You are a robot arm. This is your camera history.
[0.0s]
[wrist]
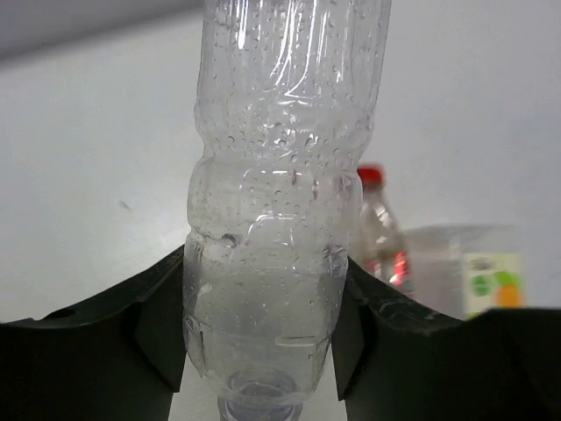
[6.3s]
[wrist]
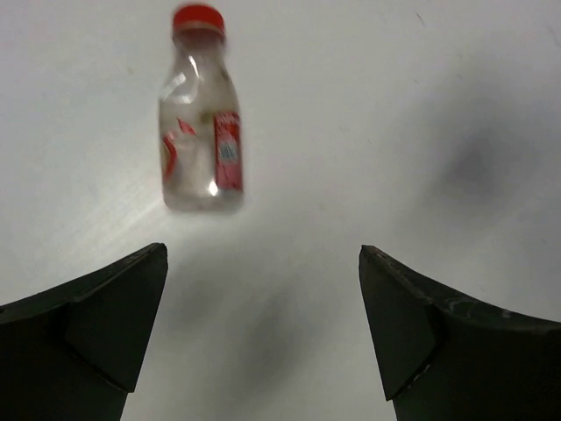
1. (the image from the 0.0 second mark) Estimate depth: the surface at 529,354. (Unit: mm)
Estimated at 32 millimetres.
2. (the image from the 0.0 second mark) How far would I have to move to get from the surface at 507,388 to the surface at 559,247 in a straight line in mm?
Best guess: 468 millimetres.
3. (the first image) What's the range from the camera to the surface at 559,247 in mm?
390 millimetres or so.
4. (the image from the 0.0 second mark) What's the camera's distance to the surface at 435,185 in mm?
Close to 383 millimetres.
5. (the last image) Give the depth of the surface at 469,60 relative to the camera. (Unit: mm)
It's roughly 349 millimetres from the lens.
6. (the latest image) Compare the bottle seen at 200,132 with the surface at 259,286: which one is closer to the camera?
Pretty sure it's the bottle seen at 200,132.
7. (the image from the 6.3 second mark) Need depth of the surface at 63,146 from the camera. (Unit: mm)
Maybe 252 millimetres.
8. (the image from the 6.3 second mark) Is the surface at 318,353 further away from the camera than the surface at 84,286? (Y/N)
Y
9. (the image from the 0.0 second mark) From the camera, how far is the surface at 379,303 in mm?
83 millimetres.
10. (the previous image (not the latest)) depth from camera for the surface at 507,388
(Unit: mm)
I'd say 35 millimetres.
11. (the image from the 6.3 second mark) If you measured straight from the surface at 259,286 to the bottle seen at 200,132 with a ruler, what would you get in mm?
Best guess: 131 millimetres.
